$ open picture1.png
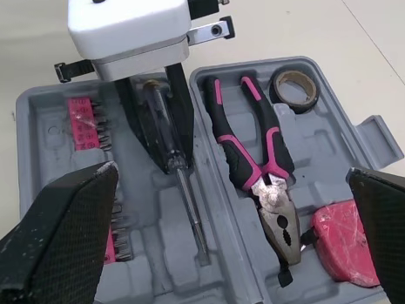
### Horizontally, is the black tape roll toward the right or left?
right

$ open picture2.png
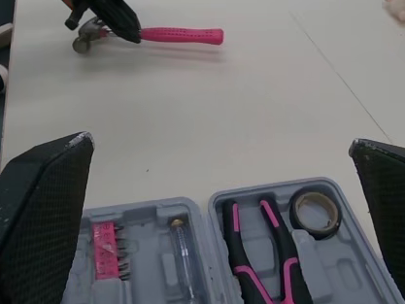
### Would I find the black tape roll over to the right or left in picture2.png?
right

